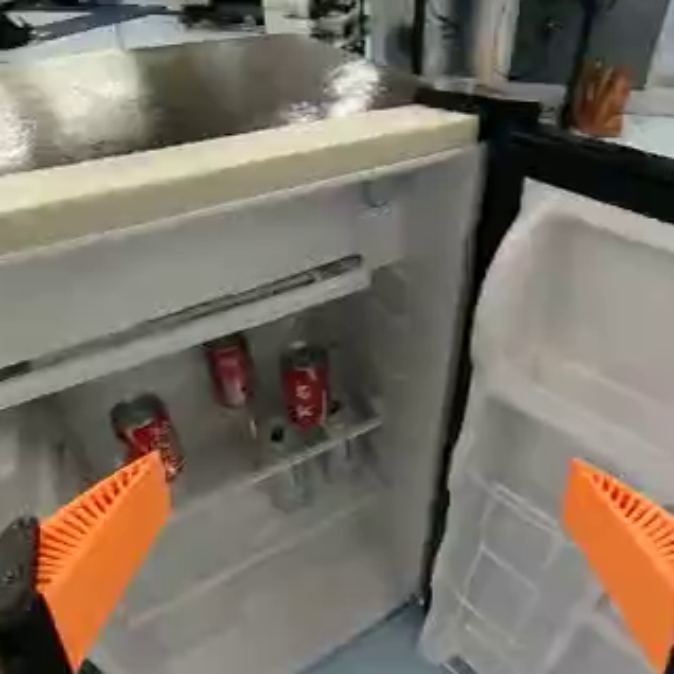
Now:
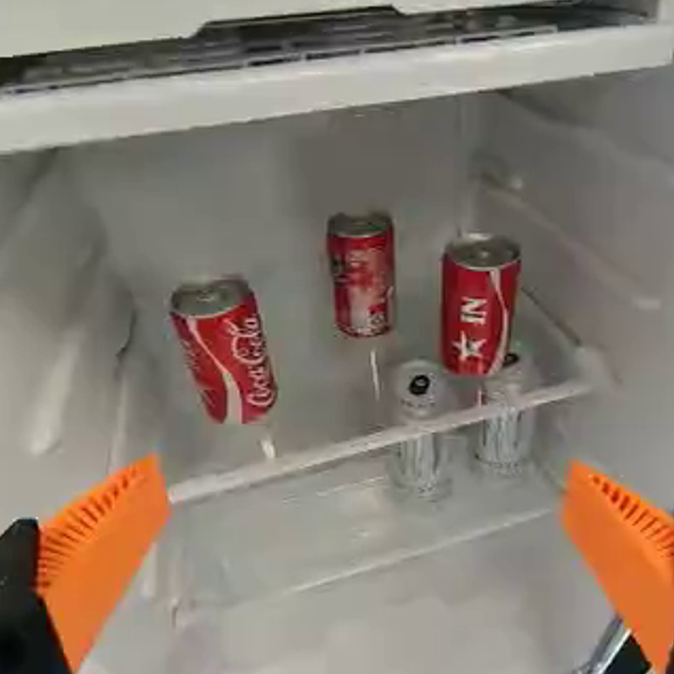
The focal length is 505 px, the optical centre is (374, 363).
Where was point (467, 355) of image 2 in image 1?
[303, 414]
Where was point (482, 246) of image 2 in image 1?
[303, 350]
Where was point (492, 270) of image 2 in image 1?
[309, 369]
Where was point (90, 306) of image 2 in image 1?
[43, 422]
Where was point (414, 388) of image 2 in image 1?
[274, 438]
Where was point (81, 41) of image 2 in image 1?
[83, 340]
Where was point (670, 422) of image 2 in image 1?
[421, 439]
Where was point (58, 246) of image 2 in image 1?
hidden
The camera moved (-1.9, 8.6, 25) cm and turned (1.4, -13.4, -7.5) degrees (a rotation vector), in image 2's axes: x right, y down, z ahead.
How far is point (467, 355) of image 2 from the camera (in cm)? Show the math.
In image 1: (303, 414)
Lens distortion: small
Corrected for the turn = (303, 414) rotated by (-1.4, 13.4, 7.5) degrees = (415, 424)
Disparity in y = 424 - 355 = 69 px
Pixels from centre = 424 - 363 = 61 px
Depth = (focal length * move down - pixels from centre * move ahead) / disparity = (505 * 8.6 - 61 * 25) / 69 = (4343 - 1525) / 69 = 2818 / 69 = 40.8 cm
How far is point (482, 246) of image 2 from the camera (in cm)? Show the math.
In image 1: (303, 350)
Lens distortion: small
Corrected for the turn = (303, 350) rotated by (-1.4, 13.4, 7.5) degrees = (423, 361)
Disparity in y = 361 - 246 = 115 px
Pixels from centre = 361 - 363 = -2 px
Depth = (focal length * move down - pixels from centre * move ahead) / disparity = (505 * 8.6 - (-2) * 25) / 115 = (4343 - (-50)) / 115 = 4393 / 115 = 38.2 cm
